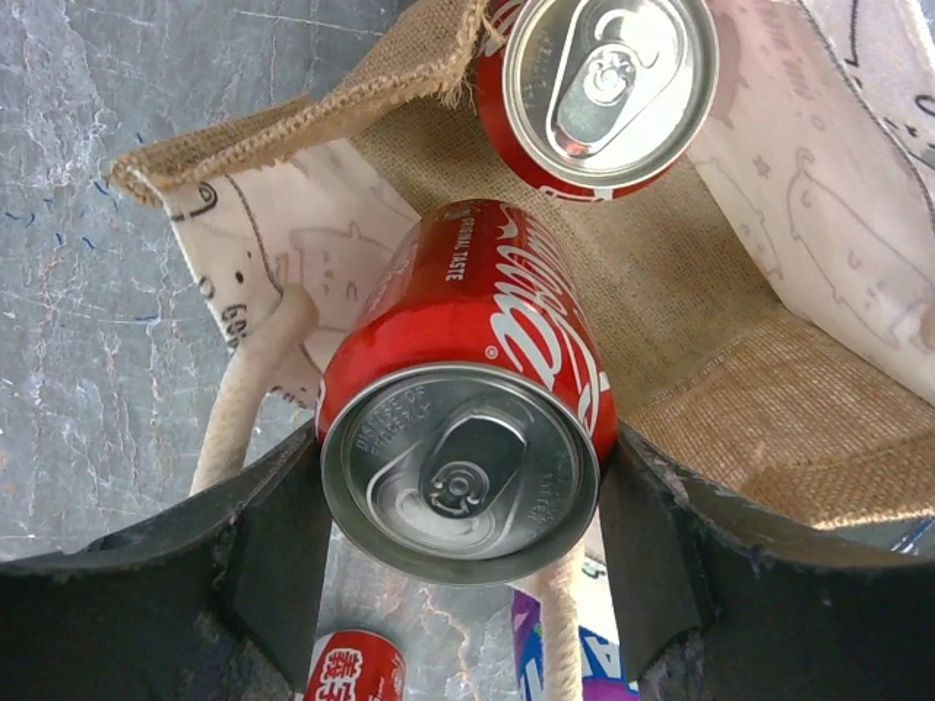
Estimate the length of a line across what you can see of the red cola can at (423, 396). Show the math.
Physical size: about 5.8 cm
Endpoints: (319, 406), (607, 380)
Size in the image = sqrt((607 - 319)^2 + (406 - 380)^2) = 289 px
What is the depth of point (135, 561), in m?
0.061
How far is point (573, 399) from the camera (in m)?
0.106
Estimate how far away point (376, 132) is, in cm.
24.2
